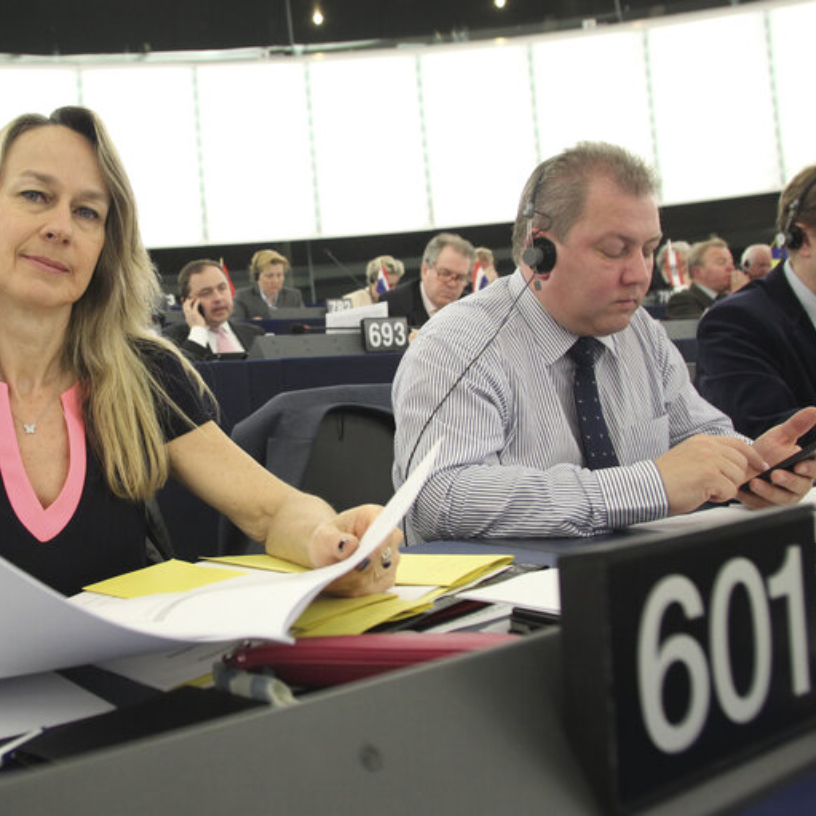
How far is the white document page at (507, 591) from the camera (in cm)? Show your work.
Edge pixels: (457, 594), (560, 611)
Real size ≈ 9.3 cm
Apparent size = sqrt((560 - 457)^2 + (611 - 594)^2) = 104 px
Focal length ≈ 830 px
Depth = focal length * real size / apparent size = 830 * 9.3 / 104 = 74.2 cm
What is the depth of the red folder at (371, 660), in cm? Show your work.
Edge pixels: (230, 658), (514, 640)
Real size ≈ 17.2 cm
Apparent size = sqrt((514 - 230)^2 + (658 - 640)^2) = 285 px
Depth = focal length * real size / apparent size = 830 * 17.2 / 285 = 50.1 cm
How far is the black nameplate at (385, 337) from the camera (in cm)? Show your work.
Edge pixels: (360, 334), (410, 334)
Real size ≈ 20.8 cm
Apparent size = 410 - 360 = 50 px
Depth = focal length * real size / apparent size = 830 * 20.8 / 50 = 345.3 cm
